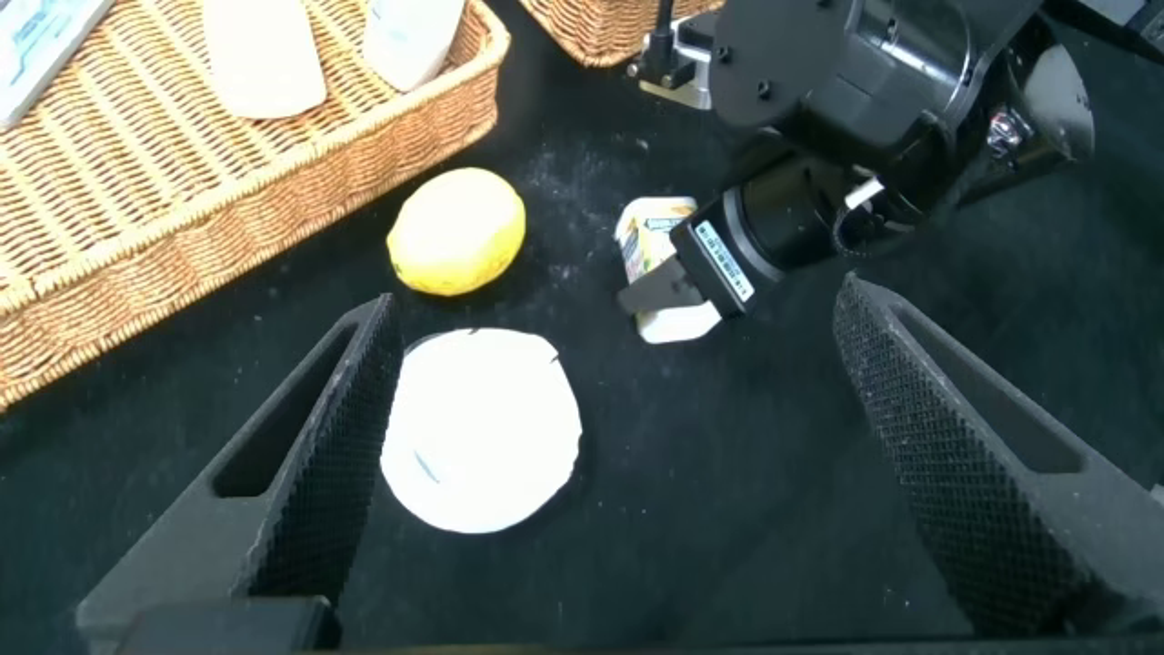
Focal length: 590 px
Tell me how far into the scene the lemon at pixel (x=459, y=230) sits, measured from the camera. Estimated at 31.4 centimeters.
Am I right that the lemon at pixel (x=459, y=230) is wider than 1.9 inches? Yes
